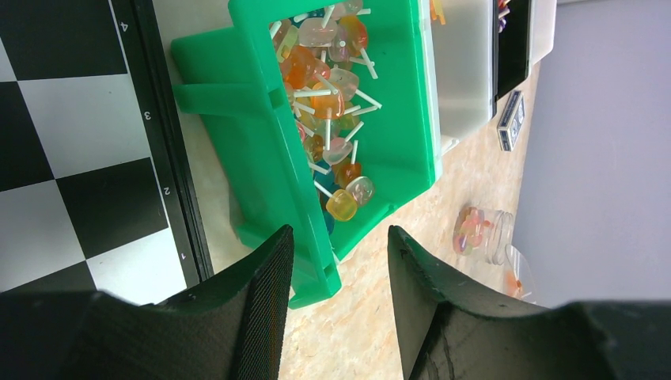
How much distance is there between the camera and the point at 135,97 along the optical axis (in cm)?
14.4

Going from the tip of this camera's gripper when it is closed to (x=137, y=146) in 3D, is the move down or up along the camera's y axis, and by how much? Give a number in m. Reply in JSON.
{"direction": "up", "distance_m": 0.038}

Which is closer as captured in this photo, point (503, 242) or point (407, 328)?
point (407, 328)

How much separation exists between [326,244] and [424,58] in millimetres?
127

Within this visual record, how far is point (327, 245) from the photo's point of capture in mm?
169

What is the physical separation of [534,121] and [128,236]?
0.888 meters

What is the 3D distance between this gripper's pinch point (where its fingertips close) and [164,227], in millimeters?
86

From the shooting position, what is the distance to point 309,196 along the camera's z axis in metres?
0.153

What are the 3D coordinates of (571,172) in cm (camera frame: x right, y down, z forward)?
(53.4, -4.1, 78.4)

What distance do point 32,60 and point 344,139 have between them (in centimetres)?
16.9

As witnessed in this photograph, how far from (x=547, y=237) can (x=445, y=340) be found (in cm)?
91.3

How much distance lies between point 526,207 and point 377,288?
649 millimetres

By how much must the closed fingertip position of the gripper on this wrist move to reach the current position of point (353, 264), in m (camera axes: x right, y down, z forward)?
(0.012, 0.053, 0.180)

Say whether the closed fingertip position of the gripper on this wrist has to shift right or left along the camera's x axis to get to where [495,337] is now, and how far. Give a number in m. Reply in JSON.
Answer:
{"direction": "right", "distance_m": 0.022}

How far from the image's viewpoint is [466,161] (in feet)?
1.668

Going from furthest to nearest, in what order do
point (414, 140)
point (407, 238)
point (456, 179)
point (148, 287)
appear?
point (456, 179)
point (414, 140)
point (148, 287)
point (407, 238)

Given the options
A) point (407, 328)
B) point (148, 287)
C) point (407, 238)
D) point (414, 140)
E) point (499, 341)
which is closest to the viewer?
point (499, 341)

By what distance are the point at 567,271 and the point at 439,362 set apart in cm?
92.8

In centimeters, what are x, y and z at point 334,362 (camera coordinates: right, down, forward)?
(-0.7, 17.0, 33.5)

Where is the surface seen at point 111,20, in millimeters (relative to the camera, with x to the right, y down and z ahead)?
(-90, -66, 132)

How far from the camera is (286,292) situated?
5.01 inches

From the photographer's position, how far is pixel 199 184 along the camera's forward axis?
0.638ft

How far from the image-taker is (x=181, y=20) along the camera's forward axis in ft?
0.548

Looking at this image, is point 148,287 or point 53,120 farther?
point 148,287

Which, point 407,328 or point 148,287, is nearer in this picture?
point 407,328

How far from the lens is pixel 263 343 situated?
8.8 centimetres

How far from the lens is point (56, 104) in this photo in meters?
0.124
